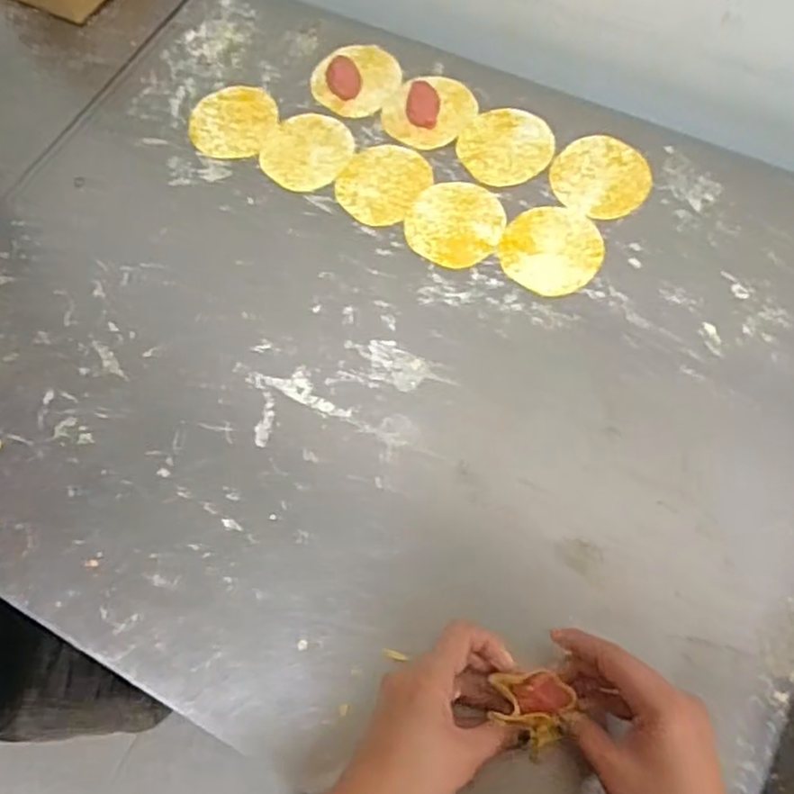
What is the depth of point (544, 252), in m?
0.597
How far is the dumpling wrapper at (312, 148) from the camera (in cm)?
65.2
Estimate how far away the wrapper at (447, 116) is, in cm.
65.3
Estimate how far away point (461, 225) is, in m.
0.611
